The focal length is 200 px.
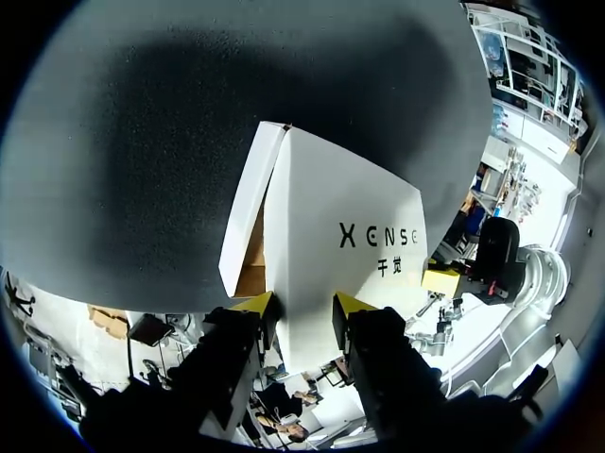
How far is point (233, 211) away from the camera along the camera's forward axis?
0.153 metres

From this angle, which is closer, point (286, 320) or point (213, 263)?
point (286, 320)

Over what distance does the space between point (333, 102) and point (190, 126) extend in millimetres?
117

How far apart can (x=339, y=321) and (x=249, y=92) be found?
0.515 ft

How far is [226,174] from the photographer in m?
0.142

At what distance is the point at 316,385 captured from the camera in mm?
3959

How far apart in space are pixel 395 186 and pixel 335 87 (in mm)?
108

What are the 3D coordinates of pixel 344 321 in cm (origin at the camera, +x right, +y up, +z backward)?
(2.0, -4.9, -8.8)

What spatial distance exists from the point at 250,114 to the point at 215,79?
39mm

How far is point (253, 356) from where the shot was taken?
6.6 cm

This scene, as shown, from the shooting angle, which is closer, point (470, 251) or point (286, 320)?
point (286, 320)

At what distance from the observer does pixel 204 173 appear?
0.435 ft

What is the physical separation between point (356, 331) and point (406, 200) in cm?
16.6

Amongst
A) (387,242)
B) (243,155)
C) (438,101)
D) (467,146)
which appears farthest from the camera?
(467,146)

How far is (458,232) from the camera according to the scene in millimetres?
2754

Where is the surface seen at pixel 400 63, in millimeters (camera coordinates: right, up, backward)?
(108, 178, -152)

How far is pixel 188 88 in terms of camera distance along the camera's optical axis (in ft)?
0.307

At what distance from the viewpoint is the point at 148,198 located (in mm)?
117

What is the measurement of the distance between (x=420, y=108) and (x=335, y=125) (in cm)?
14.7

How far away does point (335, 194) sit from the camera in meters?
0.126

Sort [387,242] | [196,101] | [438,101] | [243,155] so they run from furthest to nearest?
[438,101] → [387,242] → [243,155] → [196,101]

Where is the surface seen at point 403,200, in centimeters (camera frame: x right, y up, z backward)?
(10.2, 2.2, -18.9)

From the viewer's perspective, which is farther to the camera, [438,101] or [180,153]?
[438,101]
